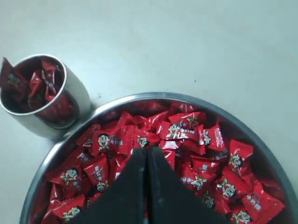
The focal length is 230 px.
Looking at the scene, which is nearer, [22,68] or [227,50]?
[22,68]

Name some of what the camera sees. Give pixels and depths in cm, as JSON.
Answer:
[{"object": "red candies", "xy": [186, 126], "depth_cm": 23.3}, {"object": "steel bowl", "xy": [60, 149], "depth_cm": 23.0}]

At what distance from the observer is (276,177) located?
0.193m

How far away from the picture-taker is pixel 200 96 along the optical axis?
276 mm

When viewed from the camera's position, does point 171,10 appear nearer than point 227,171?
No

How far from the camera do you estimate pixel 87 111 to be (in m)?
0.256

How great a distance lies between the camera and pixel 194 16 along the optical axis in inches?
13.12

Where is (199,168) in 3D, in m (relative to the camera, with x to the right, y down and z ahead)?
(0.048, 0.062, 0.216)

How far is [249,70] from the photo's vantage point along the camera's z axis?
282 mm

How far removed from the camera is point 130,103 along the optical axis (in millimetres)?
244

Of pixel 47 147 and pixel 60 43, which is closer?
pixel 47 147

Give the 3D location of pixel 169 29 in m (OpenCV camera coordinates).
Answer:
(0.031, -0.103, 0.328)

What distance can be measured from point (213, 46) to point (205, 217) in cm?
27.5

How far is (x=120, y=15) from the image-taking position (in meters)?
0.354

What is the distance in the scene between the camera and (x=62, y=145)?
0.758ft

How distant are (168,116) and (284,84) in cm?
14.3

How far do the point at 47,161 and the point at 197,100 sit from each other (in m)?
0.159

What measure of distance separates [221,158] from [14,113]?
19.7cm
